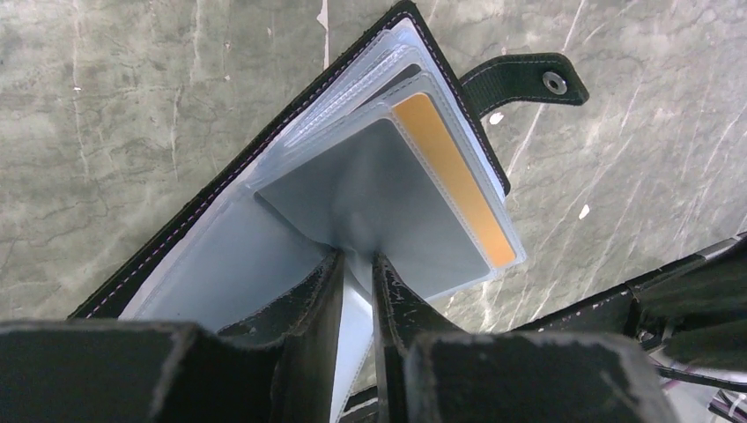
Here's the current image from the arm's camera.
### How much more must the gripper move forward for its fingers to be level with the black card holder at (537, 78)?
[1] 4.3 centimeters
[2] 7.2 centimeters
[1]

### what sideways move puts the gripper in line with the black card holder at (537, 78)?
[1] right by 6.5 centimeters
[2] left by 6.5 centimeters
[1]

